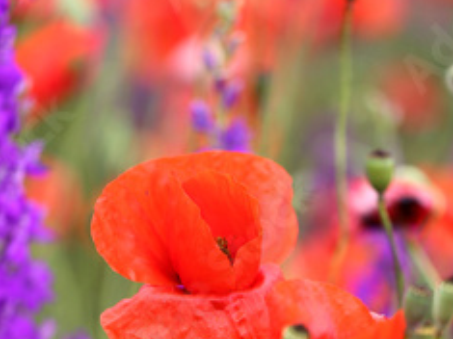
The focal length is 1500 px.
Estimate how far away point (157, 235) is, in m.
0.438
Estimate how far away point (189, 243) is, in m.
0.426
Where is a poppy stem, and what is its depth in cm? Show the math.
Location: (342, 143)
Endpoints: (336, 280), (349, 0)
Apparent size = sqrt((349 - 336)^2 + (280 - 0)^2) = 280 px
Actual size: about 10.7 cm
Distance = focal length * actual size / apparent size = 1500 * 10.7 / 280 = 57.3 cm
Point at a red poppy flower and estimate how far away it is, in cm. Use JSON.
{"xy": [195, 259], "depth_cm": 42.8}
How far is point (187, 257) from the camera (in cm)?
42.9
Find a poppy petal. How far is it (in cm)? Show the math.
Location: (193, 328)
Endpoints: (108, 334), (266, 324)
Apparent size = sqrt((266 - 108)^2 + (334 - 324)^2) = 158 px
Actual size: about 4.5 cm
Distance = focal length * actual size / apparent size = 1500 * 4.5 / 158 = 42.7 cm
